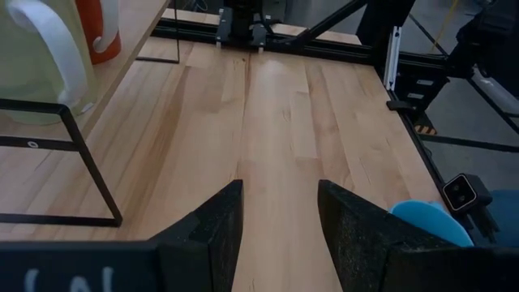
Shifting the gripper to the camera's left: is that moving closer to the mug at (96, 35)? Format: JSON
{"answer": "yes"}

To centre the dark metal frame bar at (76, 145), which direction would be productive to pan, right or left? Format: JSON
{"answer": "left"}

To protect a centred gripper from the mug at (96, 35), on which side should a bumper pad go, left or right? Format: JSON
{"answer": "left"}

